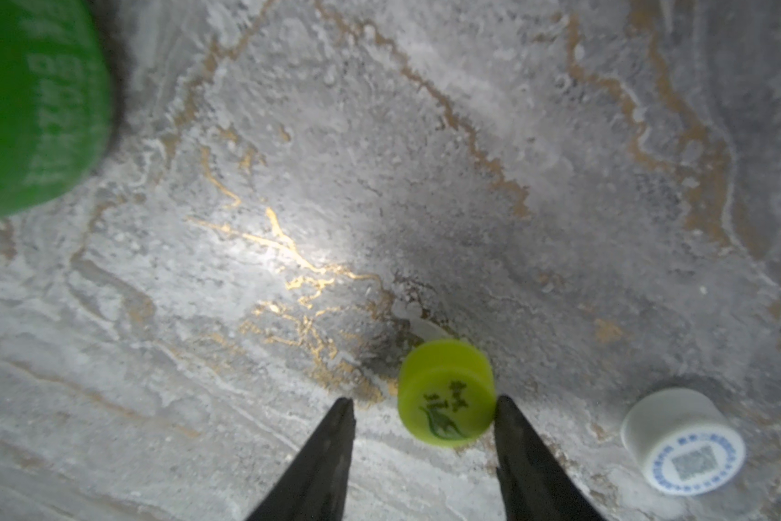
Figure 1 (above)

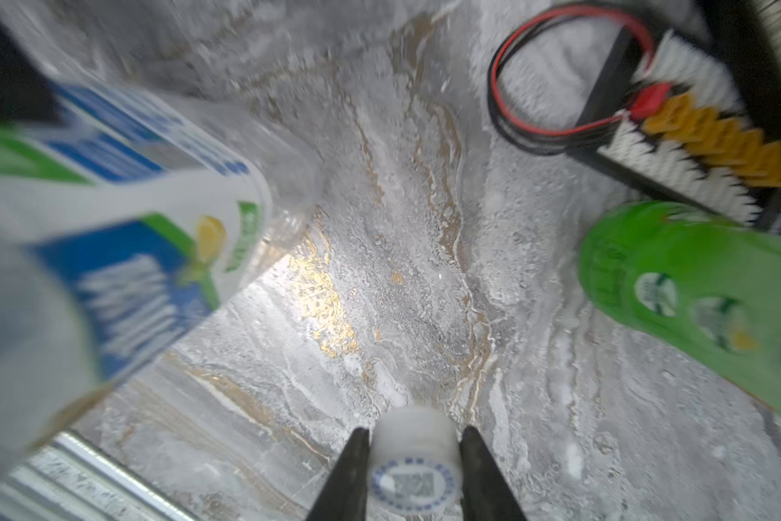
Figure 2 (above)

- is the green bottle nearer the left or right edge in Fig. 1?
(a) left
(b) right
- a
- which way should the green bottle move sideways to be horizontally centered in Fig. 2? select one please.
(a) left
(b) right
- a
